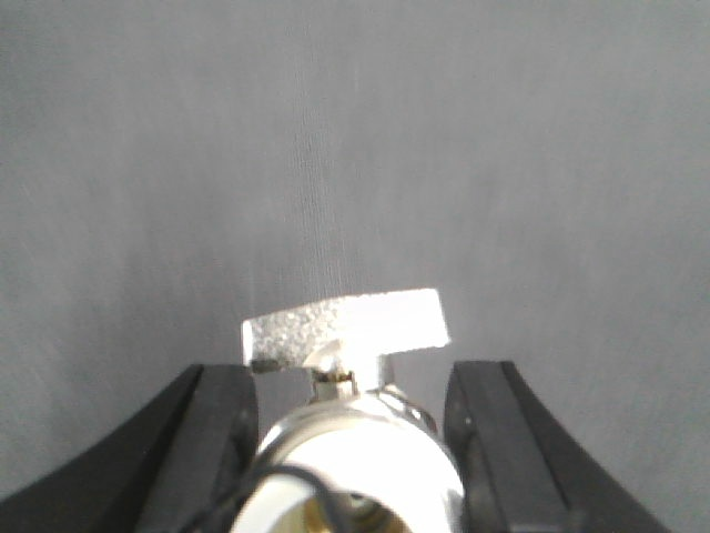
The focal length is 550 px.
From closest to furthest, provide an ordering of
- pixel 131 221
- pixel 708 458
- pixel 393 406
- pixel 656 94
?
1. pixel 393 406
2. pixel 708 458
3. pixel 131 221
4. pixel 656 94

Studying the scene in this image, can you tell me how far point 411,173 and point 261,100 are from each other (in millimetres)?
143

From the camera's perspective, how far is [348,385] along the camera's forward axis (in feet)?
0.35

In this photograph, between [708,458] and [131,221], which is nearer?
[708,458]

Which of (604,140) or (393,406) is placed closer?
(393,406)

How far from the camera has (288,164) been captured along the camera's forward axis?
1.398 feet

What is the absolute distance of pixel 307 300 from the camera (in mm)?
372

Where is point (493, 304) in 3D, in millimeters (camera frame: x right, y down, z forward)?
(100, 42, 366)

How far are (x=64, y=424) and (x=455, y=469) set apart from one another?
1.062 feet

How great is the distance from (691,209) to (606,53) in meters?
0.16

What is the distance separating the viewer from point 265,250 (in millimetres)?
391

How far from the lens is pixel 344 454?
87 millimetres

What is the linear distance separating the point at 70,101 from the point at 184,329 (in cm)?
23.9

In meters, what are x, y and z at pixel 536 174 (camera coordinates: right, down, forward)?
(0.145, -0.050, 0.414)

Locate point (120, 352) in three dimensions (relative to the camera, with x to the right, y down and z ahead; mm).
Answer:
(-147, 73, 361)

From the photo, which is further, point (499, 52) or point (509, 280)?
point (499, 52)

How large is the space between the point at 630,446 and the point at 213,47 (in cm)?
44.0

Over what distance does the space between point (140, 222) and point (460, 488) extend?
365 mm

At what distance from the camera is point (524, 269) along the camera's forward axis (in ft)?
1.24

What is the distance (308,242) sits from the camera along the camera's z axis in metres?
0.39

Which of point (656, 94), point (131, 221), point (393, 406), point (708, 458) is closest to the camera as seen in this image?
point (393, 406)

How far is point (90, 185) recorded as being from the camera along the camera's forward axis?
0.42 m

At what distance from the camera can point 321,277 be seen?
1.246ft
